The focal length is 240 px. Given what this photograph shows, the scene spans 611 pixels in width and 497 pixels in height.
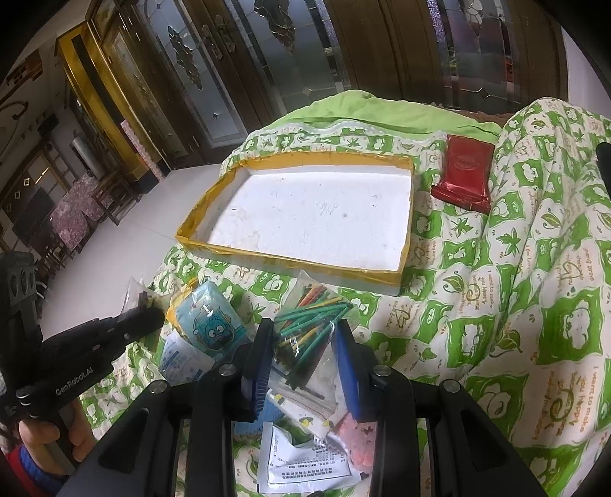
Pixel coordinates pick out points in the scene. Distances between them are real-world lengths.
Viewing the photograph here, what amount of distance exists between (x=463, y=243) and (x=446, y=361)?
0.433 feet

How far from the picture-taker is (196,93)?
123.8cm

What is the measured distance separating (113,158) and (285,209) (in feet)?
9.07

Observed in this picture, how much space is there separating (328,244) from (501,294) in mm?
188

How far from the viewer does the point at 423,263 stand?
216 mm

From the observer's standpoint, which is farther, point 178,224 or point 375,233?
point 178,224

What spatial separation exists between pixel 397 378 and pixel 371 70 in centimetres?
110.8

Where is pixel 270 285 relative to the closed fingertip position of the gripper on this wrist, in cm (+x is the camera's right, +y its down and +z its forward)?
(-3.5, -1.3, 12.1)

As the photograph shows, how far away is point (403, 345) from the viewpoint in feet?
0.58

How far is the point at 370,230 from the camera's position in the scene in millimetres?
257

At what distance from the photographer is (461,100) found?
0.61m

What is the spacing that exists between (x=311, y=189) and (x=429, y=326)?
0.802ft

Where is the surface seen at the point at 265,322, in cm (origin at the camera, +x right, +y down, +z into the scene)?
(-1.8, 2.9, 11.4)

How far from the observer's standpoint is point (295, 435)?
0.519 ft

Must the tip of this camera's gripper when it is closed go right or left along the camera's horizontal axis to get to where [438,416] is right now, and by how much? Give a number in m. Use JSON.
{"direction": "right", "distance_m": 0.044}

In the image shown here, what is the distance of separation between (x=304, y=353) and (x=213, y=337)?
139 mm

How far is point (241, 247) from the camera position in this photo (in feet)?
0.99

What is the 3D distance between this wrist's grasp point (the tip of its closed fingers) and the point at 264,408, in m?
0.09

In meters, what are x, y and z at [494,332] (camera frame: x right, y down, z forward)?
(0.147, 0.052, 0.128)

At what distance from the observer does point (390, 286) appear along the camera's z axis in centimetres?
19.4

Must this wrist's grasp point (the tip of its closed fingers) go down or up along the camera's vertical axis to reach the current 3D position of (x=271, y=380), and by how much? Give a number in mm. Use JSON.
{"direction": "down", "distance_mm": 23}

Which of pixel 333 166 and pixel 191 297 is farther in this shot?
pixel 333 166

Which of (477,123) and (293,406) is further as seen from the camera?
(477,123)

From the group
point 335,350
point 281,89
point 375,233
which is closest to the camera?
point 335,350

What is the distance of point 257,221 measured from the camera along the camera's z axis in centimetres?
32.6

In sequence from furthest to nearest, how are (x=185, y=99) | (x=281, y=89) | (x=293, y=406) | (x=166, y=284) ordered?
(x=185, y=99), (x=281, y=89), (x=166, y=284), (x=293, y=406)

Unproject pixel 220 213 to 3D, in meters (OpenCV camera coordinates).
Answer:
(-0.132, -0.081, 0.361)
